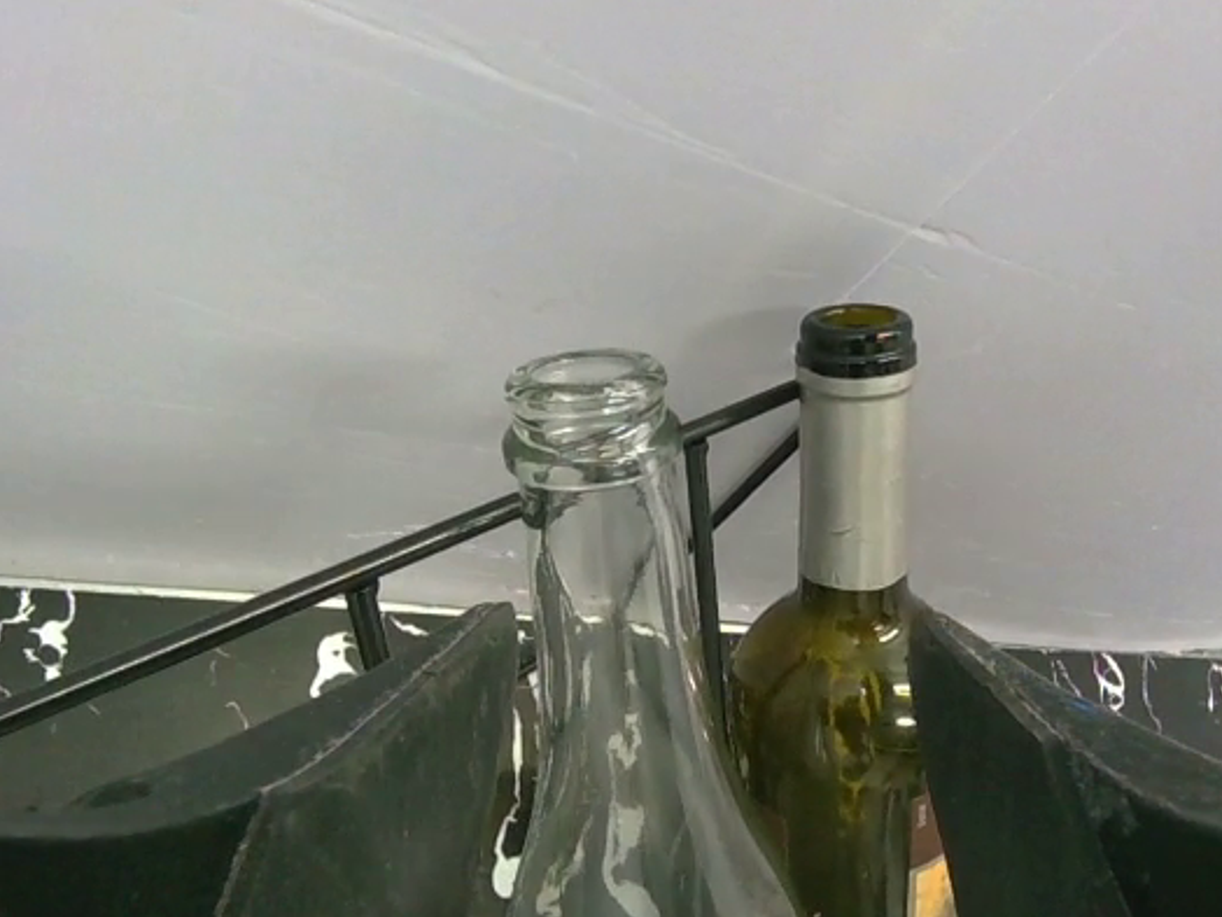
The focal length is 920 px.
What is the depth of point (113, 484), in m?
0.271
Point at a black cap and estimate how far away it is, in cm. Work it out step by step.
Location: (850, 341)
Endpoints: (801, 340), (913, 340)
Apparent span = 913 - 801 = 112 px
Actual span ~ 2.6 cm
Depth = focal length * actual span / apparent span = 920 * 2.6 / 112 = 21.4 cm
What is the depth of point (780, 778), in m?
0.248
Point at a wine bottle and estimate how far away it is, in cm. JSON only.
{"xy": [824, 715], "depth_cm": 24.0}
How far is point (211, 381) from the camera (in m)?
0.237
